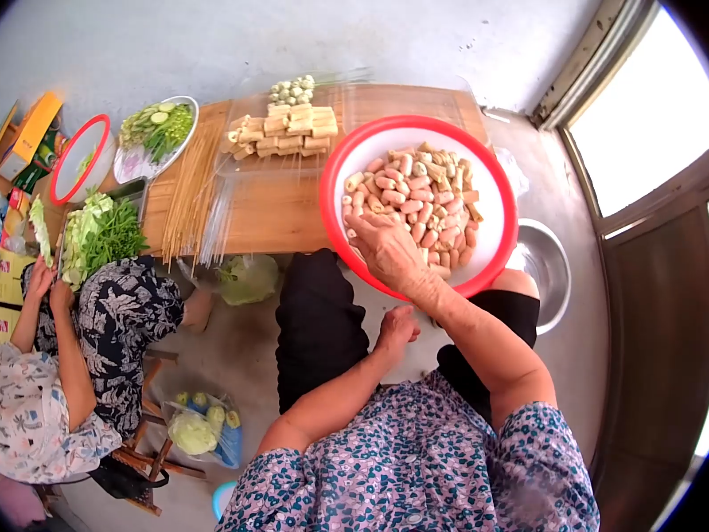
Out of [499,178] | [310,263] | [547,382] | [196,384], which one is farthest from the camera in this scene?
[196,384]

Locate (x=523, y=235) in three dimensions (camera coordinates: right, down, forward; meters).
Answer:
(0.566, -0.099, 0.778)

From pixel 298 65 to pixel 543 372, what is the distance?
1.09 metres

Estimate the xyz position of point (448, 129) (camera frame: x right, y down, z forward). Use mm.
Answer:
(182, -257, 448)

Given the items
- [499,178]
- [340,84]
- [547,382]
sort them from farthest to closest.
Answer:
[340,84], [499,178], [547,382]

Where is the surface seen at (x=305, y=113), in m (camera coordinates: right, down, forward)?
(-0.103, -0.331, 0.518)

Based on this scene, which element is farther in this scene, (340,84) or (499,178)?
(340,84)

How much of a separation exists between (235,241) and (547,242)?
949mm

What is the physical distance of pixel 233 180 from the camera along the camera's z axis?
0.60 meters

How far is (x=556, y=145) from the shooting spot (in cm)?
99.0

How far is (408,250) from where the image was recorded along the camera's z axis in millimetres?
334

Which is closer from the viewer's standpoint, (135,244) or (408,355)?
(135,244)

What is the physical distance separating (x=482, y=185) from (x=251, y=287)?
0.69 m

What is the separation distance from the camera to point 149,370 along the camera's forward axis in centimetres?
76.2

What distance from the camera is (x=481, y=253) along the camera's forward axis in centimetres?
52.6

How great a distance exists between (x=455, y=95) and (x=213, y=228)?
75.5 cm

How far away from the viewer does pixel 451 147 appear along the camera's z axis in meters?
0.54

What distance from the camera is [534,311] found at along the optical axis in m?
0.37

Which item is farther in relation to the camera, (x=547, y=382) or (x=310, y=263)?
(x=310, y=263)

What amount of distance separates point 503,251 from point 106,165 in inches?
44.58

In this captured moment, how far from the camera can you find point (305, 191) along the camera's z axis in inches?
23.24

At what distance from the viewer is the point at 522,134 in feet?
3.26

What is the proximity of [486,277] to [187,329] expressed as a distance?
3.044ft
